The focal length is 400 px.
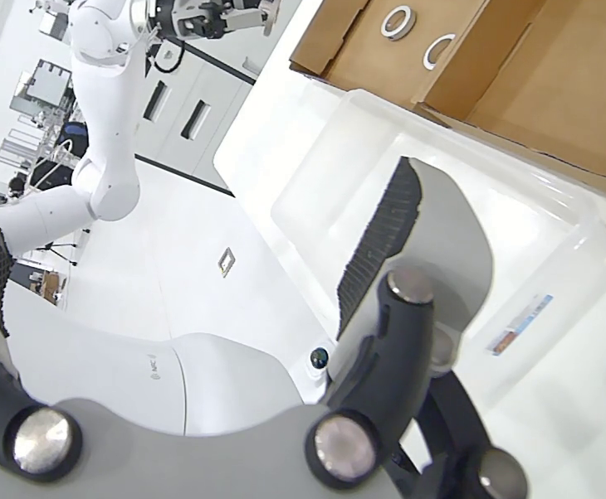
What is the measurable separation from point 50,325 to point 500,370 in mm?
449

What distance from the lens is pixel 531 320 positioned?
0.345 metres

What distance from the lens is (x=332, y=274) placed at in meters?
0.580

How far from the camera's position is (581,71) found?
405 millimetres

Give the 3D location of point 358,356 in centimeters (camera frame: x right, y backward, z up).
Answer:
(0.8, -7.7, -1.8)

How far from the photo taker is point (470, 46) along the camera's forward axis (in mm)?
434

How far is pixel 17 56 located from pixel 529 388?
6227mm

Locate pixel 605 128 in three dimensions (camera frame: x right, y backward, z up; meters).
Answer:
(0.257, -0.381, 0.103)

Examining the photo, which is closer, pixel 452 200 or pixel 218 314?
pixel 452 200

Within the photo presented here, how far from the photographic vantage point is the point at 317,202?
1.860ft

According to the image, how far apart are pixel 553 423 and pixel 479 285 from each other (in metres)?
0.343

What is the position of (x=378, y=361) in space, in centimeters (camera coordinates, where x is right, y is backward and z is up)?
(1.1, -7.4, -1.8)

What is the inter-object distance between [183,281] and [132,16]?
2328mm

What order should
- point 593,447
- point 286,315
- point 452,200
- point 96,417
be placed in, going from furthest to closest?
point 286,315 → point 593,447 → point 452,200 → point 96,417

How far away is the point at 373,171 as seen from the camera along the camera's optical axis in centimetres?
56.9

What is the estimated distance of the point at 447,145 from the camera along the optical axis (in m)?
0.482

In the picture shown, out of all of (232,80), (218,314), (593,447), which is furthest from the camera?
(218,314)

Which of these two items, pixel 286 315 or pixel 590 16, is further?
pixel 286 315

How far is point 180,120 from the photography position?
102.1 centimetres

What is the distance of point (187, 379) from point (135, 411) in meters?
0.091

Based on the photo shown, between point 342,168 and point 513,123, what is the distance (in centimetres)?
19.7

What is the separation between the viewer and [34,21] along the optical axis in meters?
4.175

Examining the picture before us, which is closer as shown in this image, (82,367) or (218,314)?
(82,367)
